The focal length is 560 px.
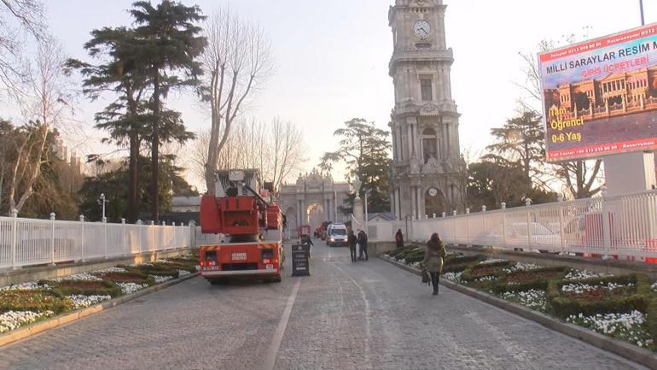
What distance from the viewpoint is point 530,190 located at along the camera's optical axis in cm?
4531

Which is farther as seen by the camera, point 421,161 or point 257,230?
point 421,161

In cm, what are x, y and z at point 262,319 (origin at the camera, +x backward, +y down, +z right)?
(-1082, 261, -129)

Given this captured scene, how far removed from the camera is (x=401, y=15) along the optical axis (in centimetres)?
7169

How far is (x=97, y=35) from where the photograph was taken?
3272cm

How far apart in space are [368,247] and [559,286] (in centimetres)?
2740

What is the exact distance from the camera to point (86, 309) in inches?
473

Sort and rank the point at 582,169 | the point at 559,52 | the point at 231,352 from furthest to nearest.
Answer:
the point at 582,169, the point at 559,52, the point at 231,352

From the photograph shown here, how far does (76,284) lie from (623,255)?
13530 millimetres

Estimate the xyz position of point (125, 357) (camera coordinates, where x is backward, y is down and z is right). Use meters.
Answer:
(-7.58, 2.35, -2.78)

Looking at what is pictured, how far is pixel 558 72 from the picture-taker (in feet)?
56.9

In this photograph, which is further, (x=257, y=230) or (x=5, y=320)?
(x=257, y=230)

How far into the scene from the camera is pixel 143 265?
2247 cm

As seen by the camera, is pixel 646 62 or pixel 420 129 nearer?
pixel 646 62

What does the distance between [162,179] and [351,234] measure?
2552 cm

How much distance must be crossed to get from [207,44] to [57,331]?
2611cm

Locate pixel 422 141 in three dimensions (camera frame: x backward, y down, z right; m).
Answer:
(-72.06, -5.65, 12.24)

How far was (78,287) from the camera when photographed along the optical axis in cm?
1434

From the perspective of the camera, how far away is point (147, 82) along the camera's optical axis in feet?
109

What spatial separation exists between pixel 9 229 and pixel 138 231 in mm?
10987

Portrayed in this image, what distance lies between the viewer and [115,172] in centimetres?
4969

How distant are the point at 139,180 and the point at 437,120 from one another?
3938 cm

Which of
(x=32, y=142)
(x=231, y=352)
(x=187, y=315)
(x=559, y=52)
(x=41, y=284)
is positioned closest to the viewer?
(x=231, y=352)
